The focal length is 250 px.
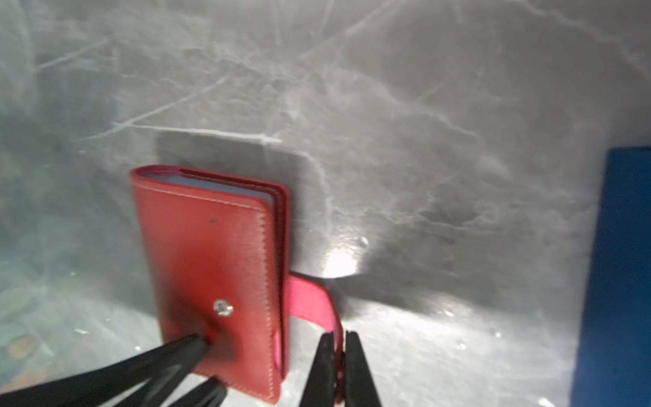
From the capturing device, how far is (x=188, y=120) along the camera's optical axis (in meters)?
0.120

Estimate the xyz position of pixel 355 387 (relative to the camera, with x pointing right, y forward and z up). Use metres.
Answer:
(0.008, 0.065, -0.045)

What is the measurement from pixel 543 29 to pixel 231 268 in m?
0.130

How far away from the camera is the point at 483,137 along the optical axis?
8.0cm

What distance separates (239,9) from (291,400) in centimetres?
18.2

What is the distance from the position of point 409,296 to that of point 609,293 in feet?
0.200

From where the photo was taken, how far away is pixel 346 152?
0.097 meters

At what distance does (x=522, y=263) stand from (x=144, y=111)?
17.5 centimetres

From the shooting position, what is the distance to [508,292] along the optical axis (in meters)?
0.090

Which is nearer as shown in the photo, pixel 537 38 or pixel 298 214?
pixel 537 38

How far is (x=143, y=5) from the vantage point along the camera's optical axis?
112 millimetres

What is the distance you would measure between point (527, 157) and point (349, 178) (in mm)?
59

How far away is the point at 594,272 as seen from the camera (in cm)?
7.7

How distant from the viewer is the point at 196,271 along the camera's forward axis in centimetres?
11.5

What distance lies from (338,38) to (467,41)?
4.2cm

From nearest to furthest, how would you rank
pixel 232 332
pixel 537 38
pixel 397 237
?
1. pixel 537 38
2. pixel 397 237
3. pixel 232 332

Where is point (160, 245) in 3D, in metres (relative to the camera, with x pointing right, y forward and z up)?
(-0.074, 0.119, -0.018)

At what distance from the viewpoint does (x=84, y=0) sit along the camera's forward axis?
123 millimetres

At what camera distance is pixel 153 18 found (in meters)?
0.112

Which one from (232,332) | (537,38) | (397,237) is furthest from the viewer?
(232,332)

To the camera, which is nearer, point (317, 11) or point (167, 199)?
point (317, 11)

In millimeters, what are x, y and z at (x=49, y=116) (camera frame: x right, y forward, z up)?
(-160, 155, 47)
